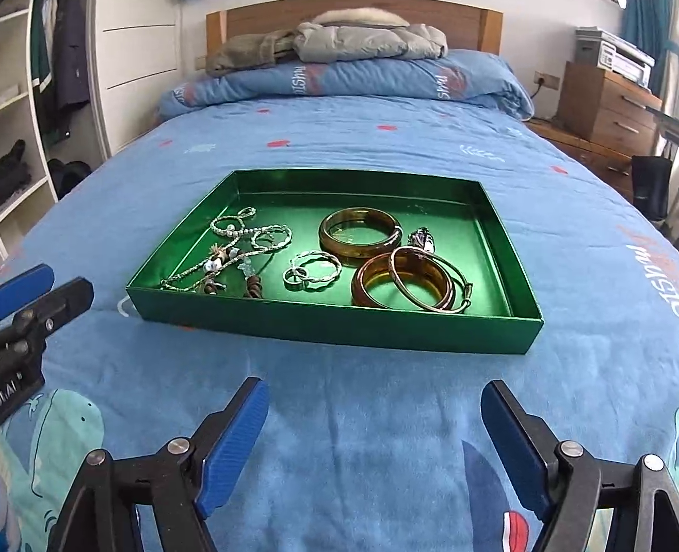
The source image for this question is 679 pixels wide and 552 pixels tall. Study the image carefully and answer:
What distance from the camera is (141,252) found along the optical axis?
0.300 metres

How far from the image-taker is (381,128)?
648 mm

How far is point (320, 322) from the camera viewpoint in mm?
192

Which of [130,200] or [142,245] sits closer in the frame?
[142,245]

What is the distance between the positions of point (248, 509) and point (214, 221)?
28.4cm

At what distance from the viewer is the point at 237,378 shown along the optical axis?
7.37 inches

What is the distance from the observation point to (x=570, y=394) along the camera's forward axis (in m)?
0.159

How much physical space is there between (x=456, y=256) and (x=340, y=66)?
108.2 centimetres

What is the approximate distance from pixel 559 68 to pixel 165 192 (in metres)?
2.017

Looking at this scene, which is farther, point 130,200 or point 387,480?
point 130,200

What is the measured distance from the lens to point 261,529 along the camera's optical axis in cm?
11.9

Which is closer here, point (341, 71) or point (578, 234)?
point (578, 234)

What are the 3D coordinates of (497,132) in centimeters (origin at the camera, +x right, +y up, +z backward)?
(41.2, 39.5, -71.9)

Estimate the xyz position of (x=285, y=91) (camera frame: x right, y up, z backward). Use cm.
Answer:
(-22.6, 70.8, -106.9)

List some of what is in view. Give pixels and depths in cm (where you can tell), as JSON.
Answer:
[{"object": "shallow green metal tray", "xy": [346, 328], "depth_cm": 19.3}, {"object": "blue patterned bedspread", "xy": [368, 114], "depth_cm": 77.1}, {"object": "amber bangle", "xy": [404, 282]}]

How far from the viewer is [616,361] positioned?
0.172m

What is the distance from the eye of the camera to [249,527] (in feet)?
0.392

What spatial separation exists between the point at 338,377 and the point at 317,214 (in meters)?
0.200
